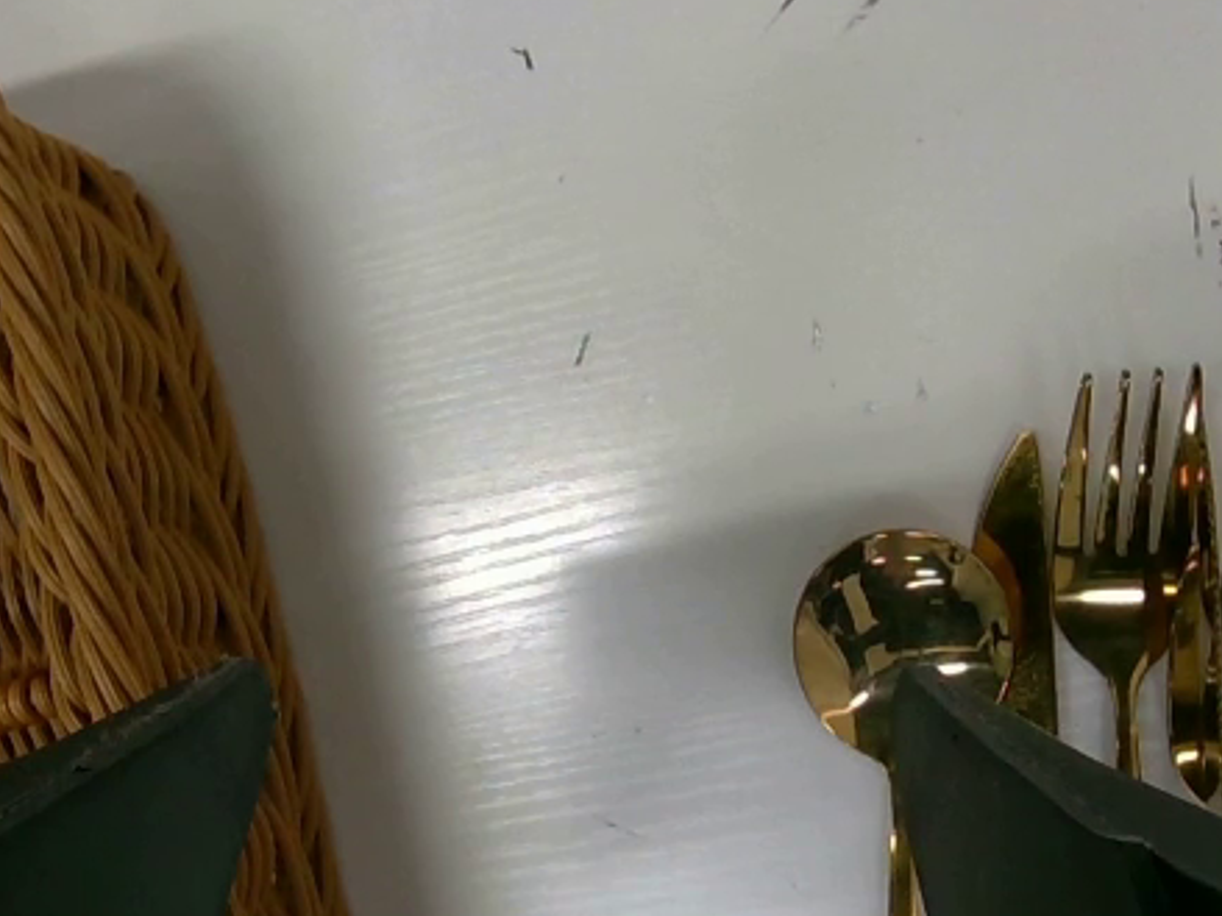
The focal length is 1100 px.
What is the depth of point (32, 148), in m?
0.20
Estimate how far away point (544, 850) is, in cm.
23.1
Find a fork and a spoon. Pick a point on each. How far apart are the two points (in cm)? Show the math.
Fork: pixel (1114, 586), depth ~ 19.8 cm
Spoon: pixel (906, 597), depth ~ 18.3 cm
Offset in the image plane ~ 4.2 cm
Depth offset = 19.8 - 18.3 = 1.5 cm
Straight-line distance = sqrt(offset in the image plane**2 + depth offset**2) = sqrt(4.2**2 + 1.5**2) = 4.5 cm
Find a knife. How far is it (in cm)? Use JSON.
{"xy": [1011, 544], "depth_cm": 20.3}
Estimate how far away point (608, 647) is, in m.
0.22
